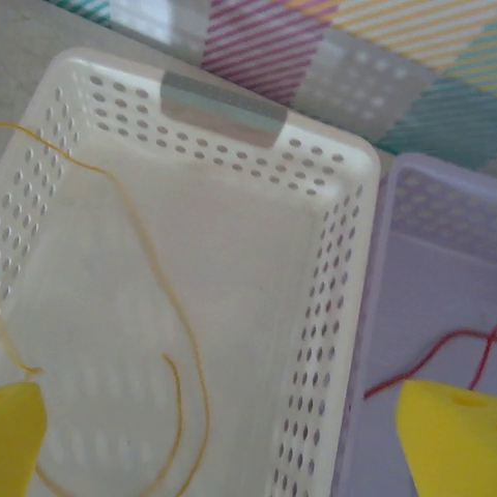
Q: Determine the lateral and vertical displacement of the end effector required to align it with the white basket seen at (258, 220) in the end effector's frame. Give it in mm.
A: The gripper should go 32 millimeters right and 44 millimeters down.
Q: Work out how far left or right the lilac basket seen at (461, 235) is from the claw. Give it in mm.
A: Close to 186 millimeters right.
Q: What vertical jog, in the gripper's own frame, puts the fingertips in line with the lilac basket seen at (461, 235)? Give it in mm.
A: In the gripper's own frame, the vertical correction needed to align with the lilac basket seen at (461, 235) is 53 millimeters down.
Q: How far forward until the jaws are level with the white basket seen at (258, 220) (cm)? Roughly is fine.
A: Roughly 22 centimeters ahead of the tips.
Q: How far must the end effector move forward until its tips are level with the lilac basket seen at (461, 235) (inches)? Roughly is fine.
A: 8 inches forward.
